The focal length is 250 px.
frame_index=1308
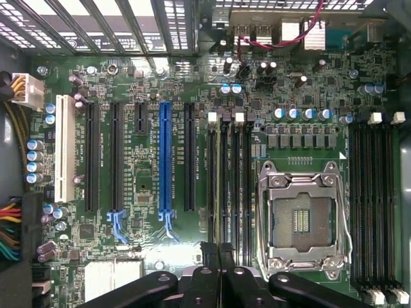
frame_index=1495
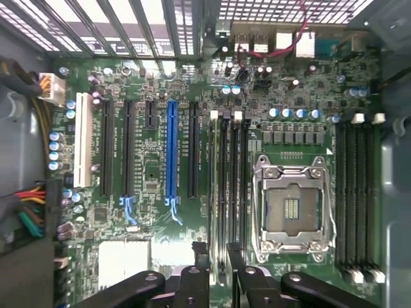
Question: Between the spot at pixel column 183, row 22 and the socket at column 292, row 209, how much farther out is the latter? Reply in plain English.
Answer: About 6.4 centimeters.

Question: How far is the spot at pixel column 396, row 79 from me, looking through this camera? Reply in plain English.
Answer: It's roughly 23.3 centimeters from the lens.

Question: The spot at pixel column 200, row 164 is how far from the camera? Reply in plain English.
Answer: Roughly 24.6 centimeters from the viewpoint.

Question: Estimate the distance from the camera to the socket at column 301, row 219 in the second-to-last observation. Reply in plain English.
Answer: That's 21.8 centimeters.

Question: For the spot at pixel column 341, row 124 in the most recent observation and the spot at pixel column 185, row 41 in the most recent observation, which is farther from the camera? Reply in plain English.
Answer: The spot at pixel column 341, row 124 in the most recent observation, it's more distant.

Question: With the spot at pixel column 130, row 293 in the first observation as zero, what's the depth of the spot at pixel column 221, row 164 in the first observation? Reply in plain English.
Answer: Around 13.8 centimeters deeper.

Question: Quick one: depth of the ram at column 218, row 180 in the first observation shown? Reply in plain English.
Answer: It's 21.6 centimeters away.

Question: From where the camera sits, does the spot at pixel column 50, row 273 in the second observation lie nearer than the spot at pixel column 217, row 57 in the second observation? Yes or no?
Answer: Yes

